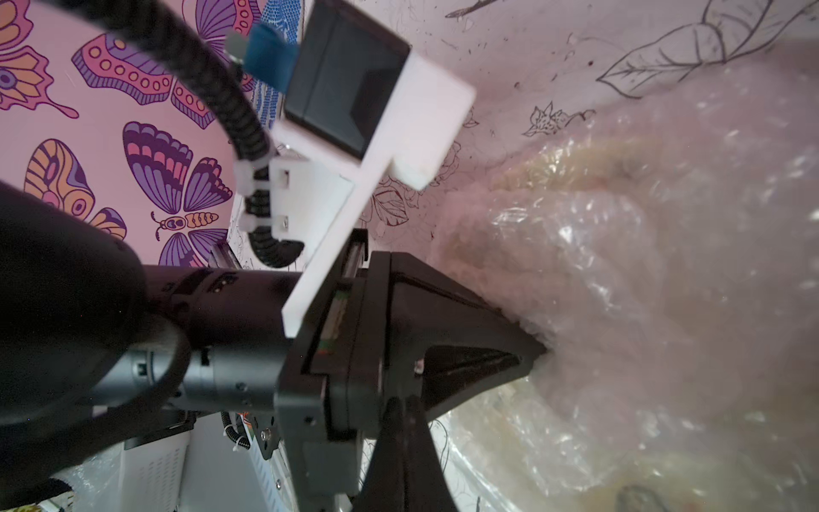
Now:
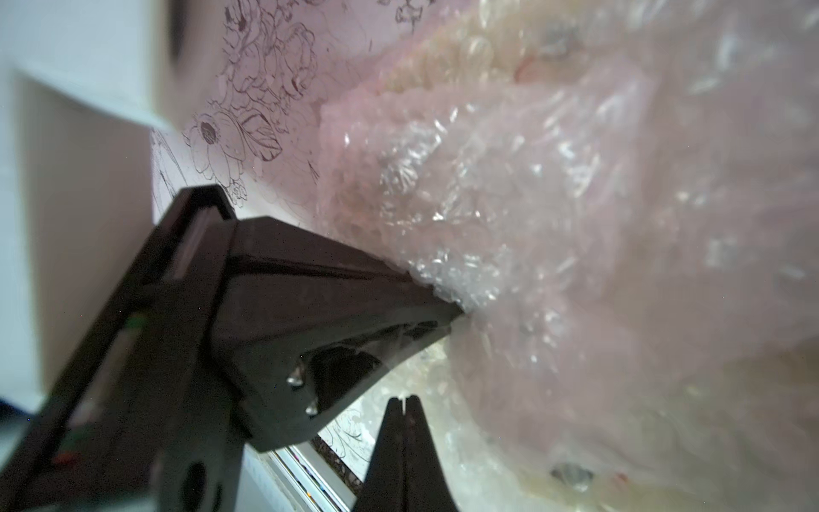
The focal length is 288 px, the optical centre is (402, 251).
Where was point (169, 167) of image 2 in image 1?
[295, 215]
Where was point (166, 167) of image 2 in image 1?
[291, 214]
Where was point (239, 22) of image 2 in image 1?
hidden
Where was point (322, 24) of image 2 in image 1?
[470, 140]
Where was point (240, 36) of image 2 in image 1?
hidden
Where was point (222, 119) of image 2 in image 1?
hidden
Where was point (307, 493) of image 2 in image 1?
out of view
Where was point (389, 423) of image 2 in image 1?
on the gripper
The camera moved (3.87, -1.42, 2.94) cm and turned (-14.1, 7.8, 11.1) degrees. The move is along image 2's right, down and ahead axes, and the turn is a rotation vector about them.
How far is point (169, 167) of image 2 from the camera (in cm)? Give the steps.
Match in image 1: (295, 215)
Lens distortion: small
Without the rotation = (295, 215) rotated by (14.1, -7.8, -11.1) degrees = (227, 163)
Disparity in x = 227 - 169 = 58 px
Pixels from centre = 227 - 402 = -175 px
Depth = (focal length * move right - pixels from centre * move ahead) / disparity = (288 * 3.87 - (-175) * 2.94) / 58 = (1114.56 - (-514.5)) / 58 = 1629.06 / 58 = 28.1 cm
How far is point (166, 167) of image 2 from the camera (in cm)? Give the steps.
Match in image 1: (291, 214)
Lens distortion: small
Without the rotation = (291, 214) rotated by (14.1, -7.8, -11.1) degrees = (222, 163)
Disparity in x = 222 - 166 = 56 px
Pixels from centre = 222 - 402 = -180 px
Depth = (focal length * move right - pixels from centre * move ahead) / disparity = (288 * 3.87 - (-180) * 2.94) / 56 = (1114.56 - (-529.2)) / 56 = 1643.76 / 56 = 29.4 cm
